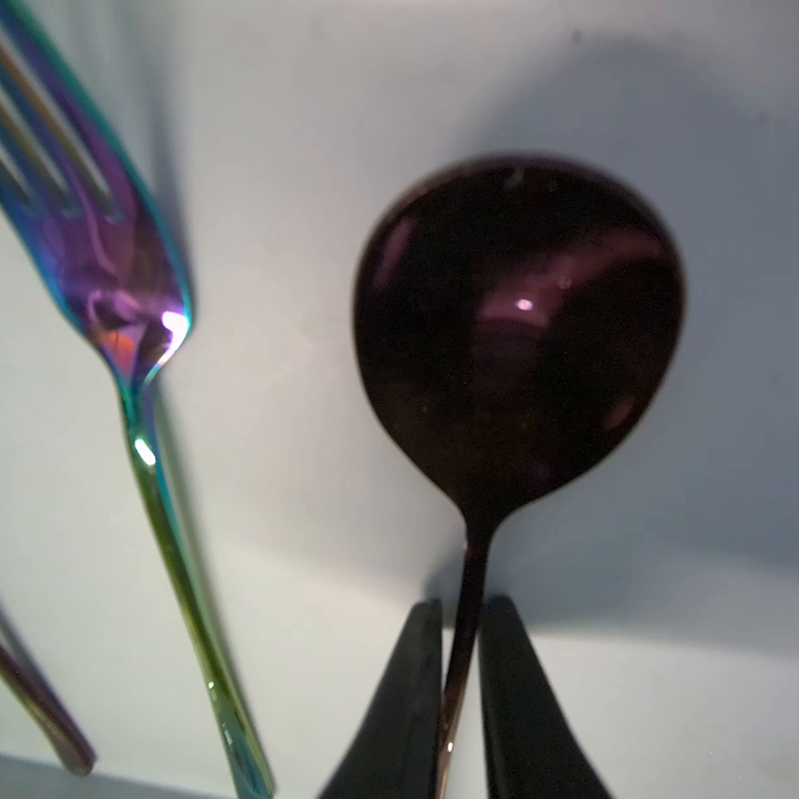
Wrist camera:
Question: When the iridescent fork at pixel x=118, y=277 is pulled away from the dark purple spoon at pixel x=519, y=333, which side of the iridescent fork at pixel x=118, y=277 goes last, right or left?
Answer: right

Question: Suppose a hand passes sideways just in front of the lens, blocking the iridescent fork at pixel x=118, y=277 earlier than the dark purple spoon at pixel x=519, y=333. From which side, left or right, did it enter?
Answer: left

